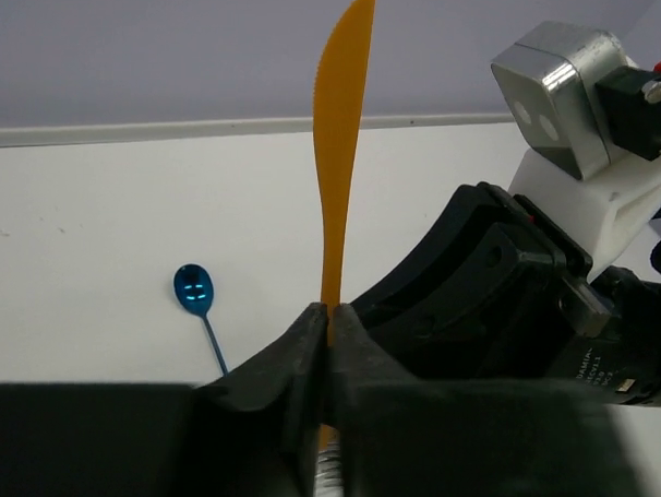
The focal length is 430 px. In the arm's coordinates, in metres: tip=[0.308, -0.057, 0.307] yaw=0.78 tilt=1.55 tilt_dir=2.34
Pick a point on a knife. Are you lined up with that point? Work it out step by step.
Knife: at (343, 156)
Going straight down, the gripper lands at: (254, 478)
Offset right in the picture: about -0.004 m
Offset up in the picture: about 0.027 m
Picture right, in the arm's axes = (cos(yaw), sin(yaw)) = (cos(0.78), sin(0.78)) = (0.711, 0.703)
Picture up, in the arm's axes = (-sin(yaw), cos(yaw)) = (-0.703, 0.711)
Move = offset right * picture right + offset up * picture up = -0.004 * (0.711, 0.703) + 0.027 * (-0.703, 0.711) = (-0.022, 0.016) m
Goal = tip + move = (0.308, -0.057) + (-0.022, 0.016) = (0.286, -0.041) m
Distance to move = sqrt((-0.022)^2 + 0.016^2) = 0.027 m
Lined up (within 0.02 m)? 0.027 >= 0.02, so no
